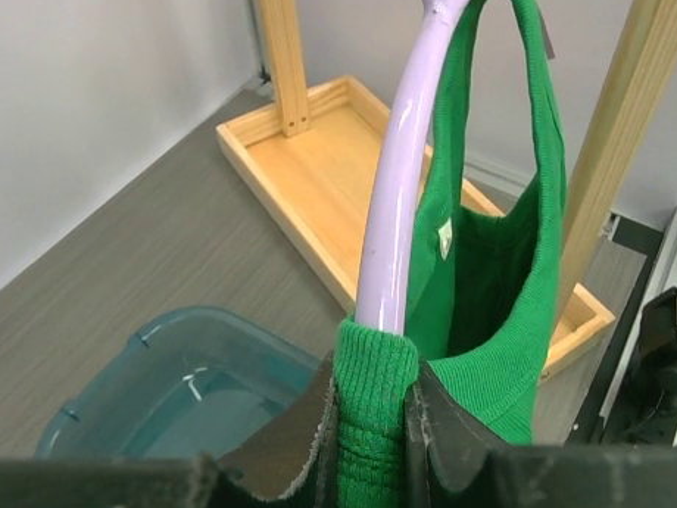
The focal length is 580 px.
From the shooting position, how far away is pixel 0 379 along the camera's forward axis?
2.286 feet

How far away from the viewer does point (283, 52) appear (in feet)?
2.723

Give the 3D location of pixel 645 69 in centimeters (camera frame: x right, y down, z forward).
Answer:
(17.8, -10.7, 32.7)

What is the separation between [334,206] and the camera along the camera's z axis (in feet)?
2.731

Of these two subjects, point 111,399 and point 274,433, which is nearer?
point 274,433

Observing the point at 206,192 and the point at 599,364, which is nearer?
the point at 599,364

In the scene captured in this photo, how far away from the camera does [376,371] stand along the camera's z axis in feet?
0.369

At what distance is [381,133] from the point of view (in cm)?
91.4

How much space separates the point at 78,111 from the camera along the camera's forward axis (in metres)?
0.800

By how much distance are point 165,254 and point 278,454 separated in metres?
0.753

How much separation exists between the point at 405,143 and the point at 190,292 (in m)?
0.661

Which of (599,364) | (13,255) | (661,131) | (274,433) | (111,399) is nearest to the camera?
(274,433)

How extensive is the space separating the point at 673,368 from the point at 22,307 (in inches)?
29.76

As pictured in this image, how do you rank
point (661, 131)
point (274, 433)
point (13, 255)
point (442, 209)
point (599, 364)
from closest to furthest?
1. point (274, 433)
2. point (442, 209)
3. point (599, 364)
4. point (661, 131)
5. point (13, 255)

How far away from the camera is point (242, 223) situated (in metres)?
0.831

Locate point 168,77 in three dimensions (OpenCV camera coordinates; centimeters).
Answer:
(-25.5, -26.5, 91.2)

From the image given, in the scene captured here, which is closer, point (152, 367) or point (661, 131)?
point (152, 367)

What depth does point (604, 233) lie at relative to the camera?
0.800 m

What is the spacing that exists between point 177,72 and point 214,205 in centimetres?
22.7

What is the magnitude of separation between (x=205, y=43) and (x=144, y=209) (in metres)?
0.292

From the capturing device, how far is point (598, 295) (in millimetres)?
716

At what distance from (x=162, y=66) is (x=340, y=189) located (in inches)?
12.64

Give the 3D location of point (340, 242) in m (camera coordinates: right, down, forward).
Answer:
(0.004, -0.015, 0.791)
